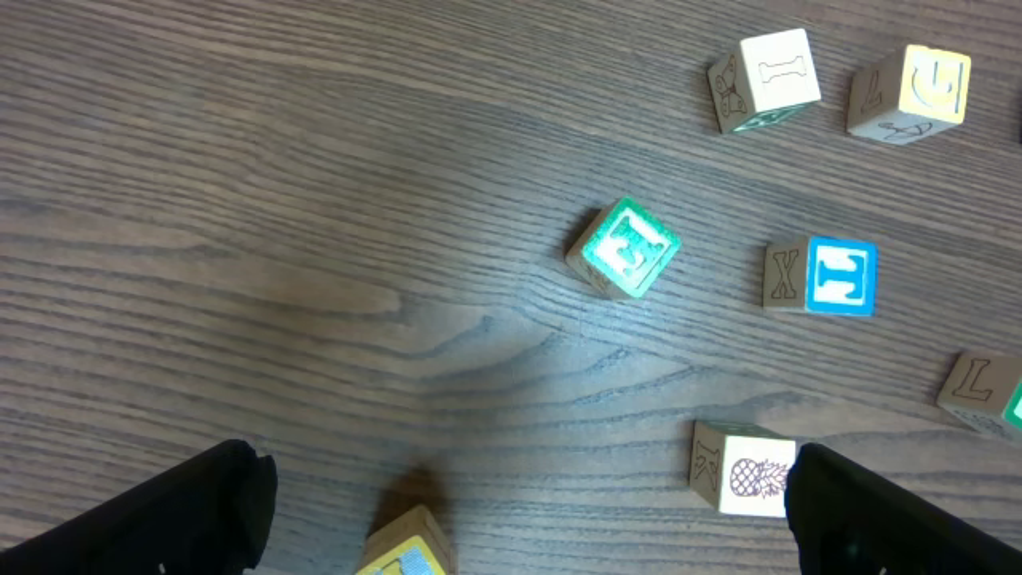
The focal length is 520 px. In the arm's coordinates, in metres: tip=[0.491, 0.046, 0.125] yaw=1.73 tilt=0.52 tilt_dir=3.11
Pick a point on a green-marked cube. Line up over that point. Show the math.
Green-marked cube: at (981, 396)
Where the gripper would land: (477, 384)
Offset right in the image ≈ 0.221 m
Offset up in the image ≈ -0.004 m
Image right, in the arm's axes = (cos(yaw), sin(yaw)) = (cos(1.73), sin(1.73)) = (-0.159, 0.987)
Image up, in the arm's axes = (-sin(yaw), cos(yaw)) = (-0.987, -0.159)
Move = offset right * image right + offset up * image up = 0.221 * (-0.159, 0.987) + (-0.004) * (-0.987, -0.159) = (-0.031, 0.219) m
Target = tip + move = (0.491, 0.046) + (-0.031, 0.219) = (0.460, 0.265) m
Distance to move = sqrt((-0.031)^2 + 0.219^2) = 0.221 m
Already lined up (within 0.02 m)? 0.221 >= 0.02, so no
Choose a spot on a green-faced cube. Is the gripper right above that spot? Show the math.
Green-faced cube: at (623, 253)
Where the gripper would land: (477, 384)
Offset right in the image ≈ 0.054 m
Offset up in the image ≈ 0.055 m
Image right, in the arm's axes = (cos(yaw), sin(yaw)) = (cos(1.73), sin(1.73)) = (-0.159, 0.987)
Image up, in the arm's axes = (-sin(yaw), cos(yaw)) = (-0.987, -0.159)
Move = offset right * image right + offset up * image up = 0.054 * (-0.159, 0.987) + 0.055 * (-0.987, -0.159) = (-0.063, 0.045) m
Target = tip + move = (0.491, 0.046) + (-0.063, 0.045) = (0.428, 0.091) m
Distance to move = sqrt((-0.063)^2 + 0.045^2) = 0.077 m
Lined up (within 0.02 m)? 0.077 >= 0.02, so no
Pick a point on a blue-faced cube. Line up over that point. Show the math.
Blue-faced cube: at (818, 269)
Where the gripper would land: (477, 384)
Offset right in the image ≈ 0.136 m
Offset up in the image ≈ 0.050 m
Image right, in the arm's axes = (cos(yaw), sin(yaw)) = (cos(1.73), sin(1.73)) = (-0.159, 0.987)
Image up, in the arm's axes = (-sin(yaw), cos(yaw)) = (-0.987, -0.159)
Move = offset right * image right + offset up * image up = 0.136 * (-0.159, 0.987) + 0.050 * (-0.987, -0.159) = (-0.071, 0.126) m
Target = tip + move = (0.491, 0.046) + (-0.071, 0.126) = (0.420, 0.172) m
Distance to move = sqrt((-0.071)^2 + 0.126^2) = 0.145 m
Already lined up (within 0.02 m)? 0.145 >= 0.02, so no
